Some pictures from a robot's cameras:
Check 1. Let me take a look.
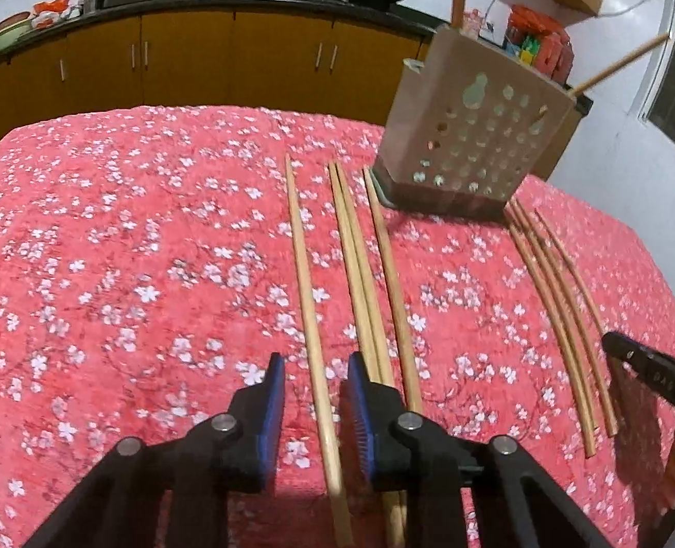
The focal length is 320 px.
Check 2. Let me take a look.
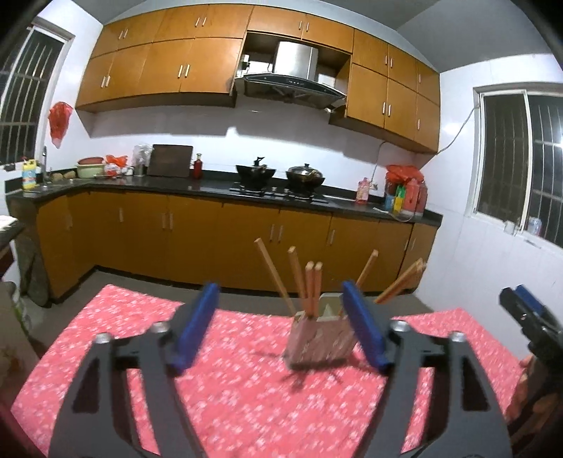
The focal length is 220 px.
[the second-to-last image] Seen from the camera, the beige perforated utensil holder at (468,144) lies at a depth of 19.8 centimetres.
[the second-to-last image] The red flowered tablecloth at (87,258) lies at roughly 14.2 centimetres from the camera.
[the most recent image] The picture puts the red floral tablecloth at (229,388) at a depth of 28.1 centimetres.
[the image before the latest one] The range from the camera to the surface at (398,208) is 23.6 centimetres.
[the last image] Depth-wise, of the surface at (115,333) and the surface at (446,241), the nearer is the surface at (115,333).
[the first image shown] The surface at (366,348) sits 14.7 centimetres from the camera.
